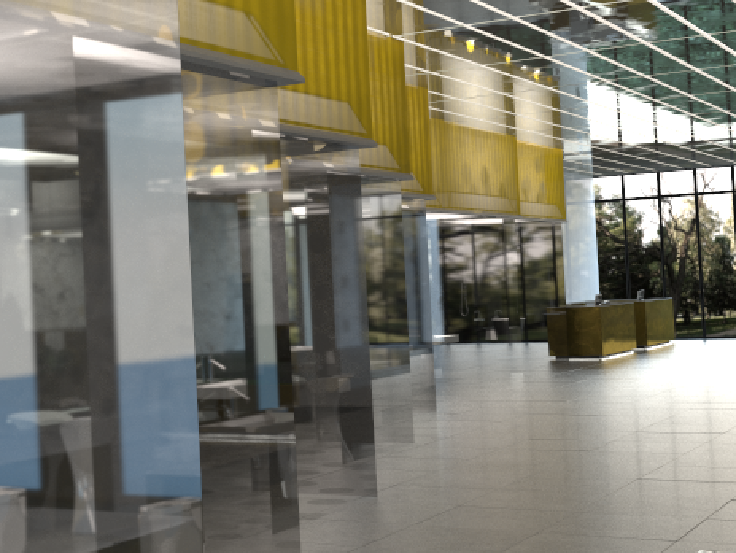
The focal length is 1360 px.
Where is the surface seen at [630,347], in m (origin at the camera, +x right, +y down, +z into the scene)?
(7.58, 2.09, 42.53)

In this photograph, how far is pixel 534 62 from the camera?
23299 millimetres

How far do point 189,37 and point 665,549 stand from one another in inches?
244

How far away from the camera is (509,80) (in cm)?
2512

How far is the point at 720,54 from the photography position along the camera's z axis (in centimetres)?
2388

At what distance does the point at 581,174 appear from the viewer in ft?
161

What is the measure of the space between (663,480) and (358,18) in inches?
243

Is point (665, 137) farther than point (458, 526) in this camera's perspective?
Yes

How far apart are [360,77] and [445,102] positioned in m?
12.7

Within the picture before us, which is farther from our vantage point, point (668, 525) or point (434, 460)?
point (434, 460)

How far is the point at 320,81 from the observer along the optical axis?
14137mm

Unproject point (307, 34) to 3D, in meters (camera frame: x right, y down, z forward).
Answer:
(-0.63, -2.47, 13.92)

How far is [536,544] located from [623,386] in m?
17.7

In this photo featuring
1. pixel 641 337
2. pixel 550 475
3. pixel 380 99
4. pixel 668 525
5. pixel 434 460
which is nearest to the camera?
pixel 668 525

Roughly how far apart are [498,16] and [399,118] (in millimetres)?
2107

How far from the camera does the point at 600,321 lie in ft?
131

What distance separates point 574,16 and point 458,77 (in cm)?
502

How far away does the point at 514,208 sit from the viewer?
114 feet

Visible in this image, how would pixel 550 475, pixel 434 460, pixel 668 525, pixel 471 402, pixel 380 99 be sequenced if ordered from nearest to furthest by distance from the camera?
pixel 668 525, pixel 550 475, pixel 434 460, pixel 380 99, pixel 471 402

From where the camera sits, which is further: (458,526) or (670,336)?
(670,336)

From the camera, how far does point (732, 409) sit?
24.2 metres

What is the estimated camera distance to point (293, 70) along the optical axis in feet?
33.2

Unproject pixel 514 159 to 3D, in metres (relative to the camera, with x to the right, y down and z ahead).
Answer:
(3.50, -2.90, 34.80)
